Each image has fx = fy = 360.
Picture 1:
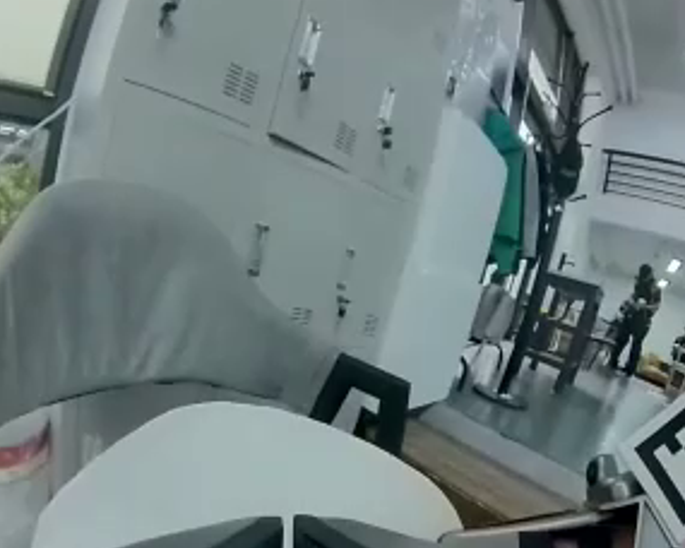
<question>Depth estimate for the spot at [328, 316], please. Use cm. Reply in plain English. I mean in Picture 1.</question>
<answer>Looks like 97.4 cm.</answer>
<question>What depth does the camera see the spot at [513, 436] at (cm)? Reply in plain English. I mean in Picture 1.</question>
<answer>Roughly 127.5 cm.</answer>
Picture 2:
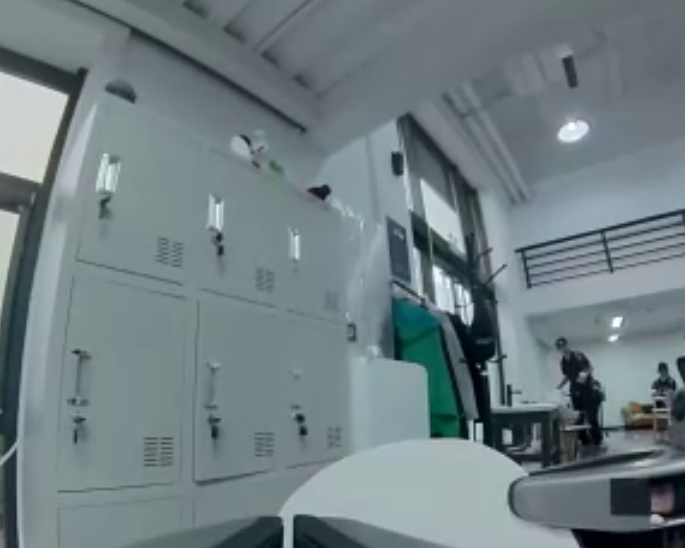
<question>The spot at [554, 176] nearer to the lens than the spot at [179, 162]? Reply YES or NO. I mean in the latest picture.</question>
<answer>NO</answer>
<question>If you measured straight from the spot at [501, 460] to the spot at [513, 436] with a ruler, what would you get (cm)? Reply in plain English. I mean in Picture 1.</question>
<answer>roughly 11.2 cm</answer>
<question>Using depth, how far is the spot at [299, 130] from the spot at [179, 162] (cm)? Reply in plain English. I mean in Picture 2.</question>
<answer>About 150.3 cm.</answer>
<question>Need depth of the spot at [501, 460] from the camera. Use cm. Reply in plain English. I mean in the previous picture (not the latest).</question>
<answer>Close to 121.5 cm.</answer>
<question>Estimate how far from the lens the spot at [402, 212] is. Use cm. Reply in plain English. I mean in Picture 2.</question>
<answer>Approximately 313.6 cm.</answer>
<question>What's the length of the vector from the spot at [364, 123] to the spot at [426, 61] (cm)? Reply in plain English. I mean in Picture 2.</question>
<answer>They're about 53.0 cm apart.</answer>
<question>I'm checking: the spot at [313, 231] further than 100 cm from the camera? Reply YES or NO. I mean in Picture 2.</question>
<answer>YES</answer>
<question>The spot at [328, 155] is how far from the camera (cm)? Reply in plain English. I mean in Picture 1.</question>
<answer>The depth is 85.4 cm.</answer>
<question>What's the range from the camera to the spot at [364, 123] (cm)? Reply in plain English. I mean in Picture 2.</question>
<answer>Approximately 222.1 cm.</answer>
